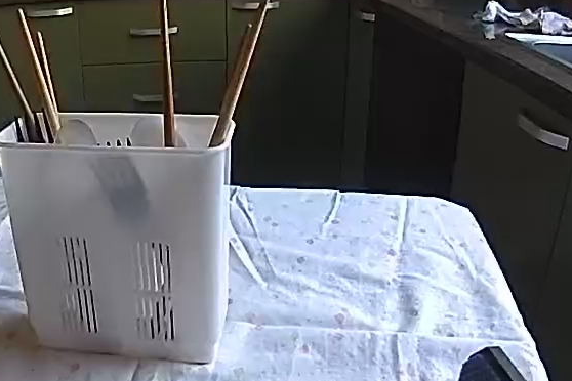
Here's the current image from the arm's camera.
Q1. For a two-finger grasp, how wide is the white container located at <116, 225>? A rough figure will do.
A1. Around 14 centimetres across.

Q2. In this picture, how far from the camera is the white container located at <116, 225>? A rough figure will do.
A2. I'd say 39 centimetres.

Q3. How far is the chopstick located at <167, 124> from where the picture was taken? A rough figure will do.
A3. Approximately 40 centimetres.

